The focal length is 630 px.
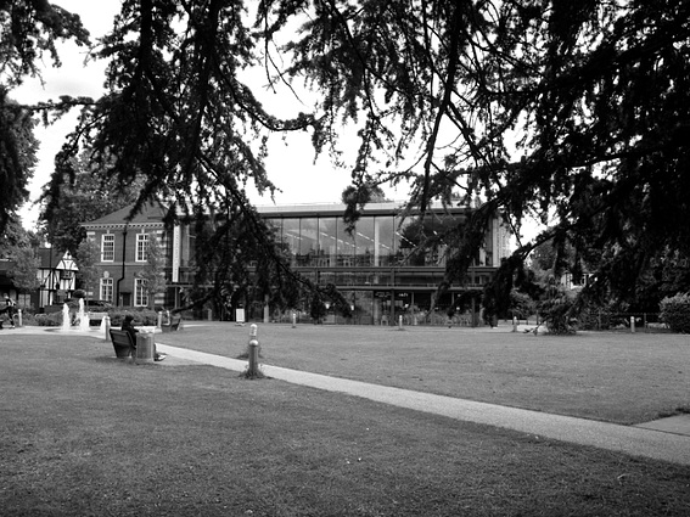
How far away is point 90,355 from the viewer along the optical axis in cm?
1781

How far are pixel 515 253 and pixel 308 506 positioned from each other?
2.93m

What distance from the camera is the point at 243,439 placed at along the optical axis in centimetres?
800

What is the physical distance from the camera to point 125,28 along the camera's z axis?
19.7ft

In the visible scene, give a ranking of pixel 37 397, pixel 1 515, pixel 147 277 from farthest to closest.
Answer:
pixel 147 277, pixel 37 397, pixel 1 515

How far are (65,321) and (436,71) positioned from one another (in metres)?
29.0

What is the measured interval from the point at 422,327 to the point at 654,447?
33527 mm

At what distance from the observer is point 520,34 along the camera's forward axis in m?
5.94

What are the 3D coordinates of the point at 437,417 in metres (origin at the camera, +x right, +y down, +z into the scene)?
(1.43, 2.47, 9.79)

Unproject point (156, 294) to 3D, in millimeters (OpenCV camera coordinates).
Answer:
(-15011, 2905, 50183)

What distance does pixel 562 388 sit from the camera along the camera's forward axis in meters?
13.2

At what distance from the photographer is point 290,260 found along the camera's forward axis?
6.59 metres

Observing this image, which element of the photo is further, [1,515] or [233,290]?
[233,290]

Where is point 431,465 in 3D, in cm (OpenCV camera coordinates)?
(96, 231, 706)

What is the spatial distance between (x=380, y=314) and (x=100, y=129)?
4083cm

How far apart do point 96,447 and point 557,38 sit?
6.70 m

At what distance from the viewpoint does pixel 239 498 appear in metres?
5.89

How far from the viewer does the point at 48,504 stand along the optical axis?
18.6ft

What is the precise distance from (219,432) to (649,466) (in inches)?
207

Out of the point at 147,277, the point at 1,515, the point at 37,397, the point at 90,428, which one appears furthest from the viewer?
the point at 147,277

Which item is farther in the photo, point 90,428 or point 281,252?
point 90,428

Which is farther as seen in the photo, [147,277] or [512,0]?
[147,277]

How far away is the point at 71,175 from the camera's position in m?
6.33
